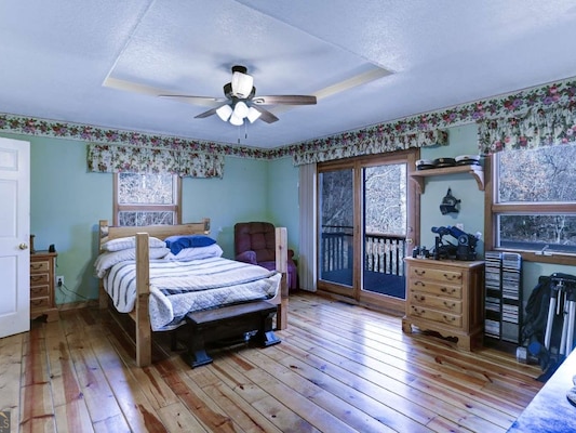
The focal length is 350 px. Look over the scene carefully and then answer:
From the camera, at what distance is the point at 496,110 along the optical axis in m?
3.34

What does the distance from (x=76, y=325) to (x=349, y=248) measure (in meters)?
3.55

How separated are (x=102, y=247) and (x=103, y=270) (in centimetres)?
50

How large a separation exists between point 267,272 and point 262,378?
1.25 metres

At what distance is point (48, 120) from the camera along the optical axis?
14.0 feet

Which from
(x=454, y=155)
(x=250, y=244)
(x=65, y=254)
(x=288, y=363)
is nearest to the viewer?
(x=288, y=363)

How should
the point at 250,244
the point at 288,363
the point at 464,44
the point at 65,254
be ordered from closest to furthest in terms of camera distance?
the point at 464,44, the point at 288,363, the point at 65,254, the point at 250,244

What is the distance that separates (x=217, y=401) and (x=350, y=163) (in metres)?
3.48

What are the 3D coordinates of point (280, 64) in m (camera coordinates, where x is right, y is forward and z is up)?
(-0.06, 2.70, 1.18)

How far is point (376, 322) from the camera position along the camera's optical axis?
4.02m

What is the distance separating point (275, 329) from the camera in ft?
12.3

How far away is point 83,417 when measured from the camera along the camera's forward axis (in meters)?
2.19

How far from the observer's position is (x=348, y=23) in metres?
1.99

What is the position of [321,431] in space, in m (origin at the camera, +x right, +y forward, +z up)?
(0.20, 2.05, -1.27)

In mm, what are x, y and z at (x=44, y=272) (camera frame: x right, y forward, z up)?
(-2759, 3976, -633)

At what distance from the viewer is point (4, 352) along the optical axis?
10.4 ft

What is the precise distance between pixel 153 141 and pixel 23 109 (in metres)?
1.54

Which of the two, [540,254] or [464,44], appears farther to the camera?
[540,254]

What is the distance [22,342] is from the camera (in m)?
3.40

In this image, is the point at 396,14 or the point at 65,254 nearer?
the point at 396,14

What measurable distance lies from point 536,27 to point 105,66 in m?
2.93

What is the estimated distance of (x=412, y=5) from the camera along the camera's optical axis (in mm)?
1821

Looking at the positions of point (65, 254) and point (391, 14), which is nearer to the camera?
point (391, 14)
